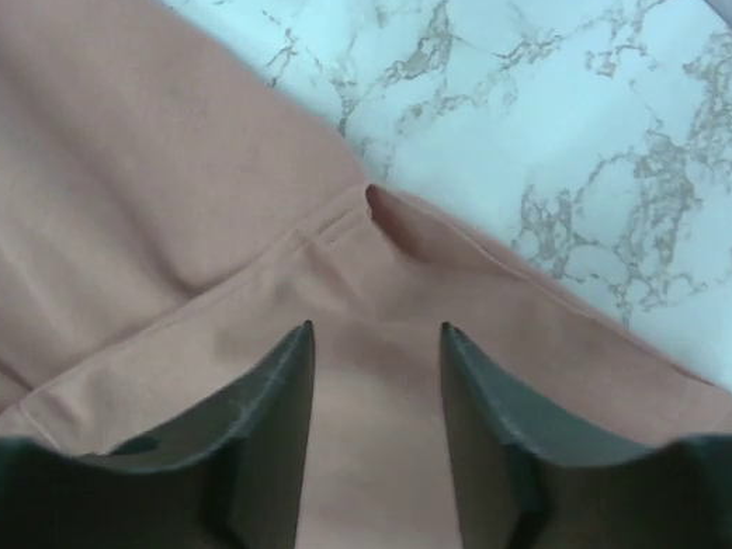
Under 40 centimeters from the camera, the pink cloth at (148, 235)?
yes
How far away does the surface at (139, 260) sit from the point where this was shot (cm)?
19.1
Quick one: depth of the surface at (38, 355) (cm)?
19.1
Checking: how far is the pink cloth at (148, 235) from the surface at (257, 296) (cm)?
4.3
What's the z-distance of the surface at (367, 146) from the camera (cm)?
19.0
In this picture, how far from the camera is the surface at (0, 54) (cm)?
18.3
